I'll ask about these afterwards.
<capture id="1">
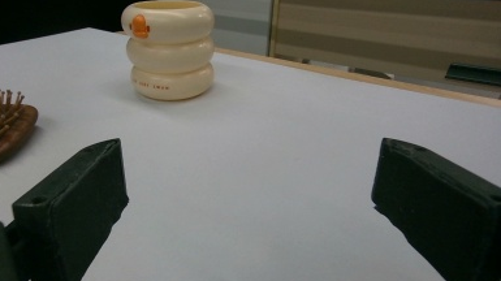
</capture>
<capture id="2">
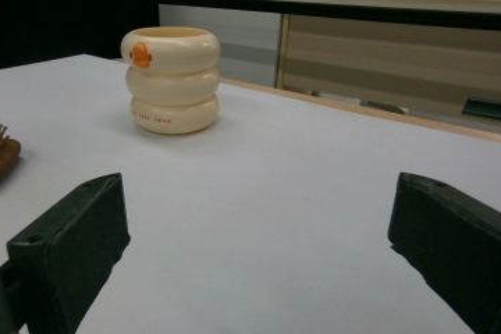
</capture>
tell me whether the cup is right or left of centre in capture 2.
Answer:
left
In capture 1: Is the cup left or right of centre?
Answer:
left
